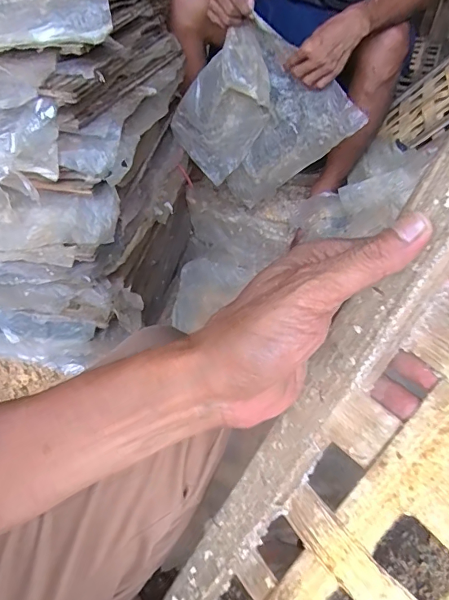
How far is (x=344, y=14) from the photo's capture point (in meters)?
0.76

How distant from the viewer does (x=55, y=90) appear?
0.49 metres

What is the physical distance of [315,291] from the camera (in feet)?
0.69

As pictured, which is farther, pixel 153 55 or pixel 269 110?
pixel 269 110

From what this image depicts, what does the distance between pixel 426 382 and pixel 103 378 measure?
0.18 metres

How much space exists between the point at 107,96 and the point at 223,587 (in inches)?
22.99

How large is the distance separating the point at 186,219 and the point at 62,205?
526mm

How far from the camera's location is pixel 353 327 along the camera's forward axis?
0.799 feet

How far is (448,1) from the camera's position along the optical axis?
176.2 cm

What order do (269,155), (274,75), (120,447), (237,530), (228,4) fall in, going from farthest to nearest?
(269,155), (274,75), (228,4), (237,530), (120,447)

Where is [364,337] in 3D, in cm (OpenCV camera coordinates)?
(7.5, 2.0, 23.9)

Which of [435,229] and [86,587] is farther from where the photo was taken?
[86,587]

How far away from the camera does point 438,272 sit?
0.710 ft

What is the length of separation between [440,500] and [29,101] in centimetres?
52.4

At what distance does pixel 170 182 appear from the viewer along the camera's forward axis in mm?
902

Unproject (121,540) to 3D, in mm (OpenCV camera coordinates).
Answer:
(-71, 166, 308)

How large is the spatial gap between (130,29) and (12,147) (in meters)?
0.31

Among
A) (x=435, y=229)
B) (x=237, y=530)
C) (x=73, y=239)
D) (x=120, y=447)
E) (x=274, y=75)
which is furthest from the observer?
(x=274, y=75)

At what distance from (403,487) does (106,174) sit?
1.646ft

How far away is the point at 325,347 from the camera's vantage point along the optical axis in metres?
0.25

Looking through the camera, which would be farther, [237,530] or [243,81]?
[243,81]

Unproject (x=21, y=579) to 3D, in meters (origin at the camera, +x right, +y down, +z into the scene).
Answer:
(-0.140, 0.192, 0.306)

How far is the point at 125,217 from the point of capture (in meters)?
0.70
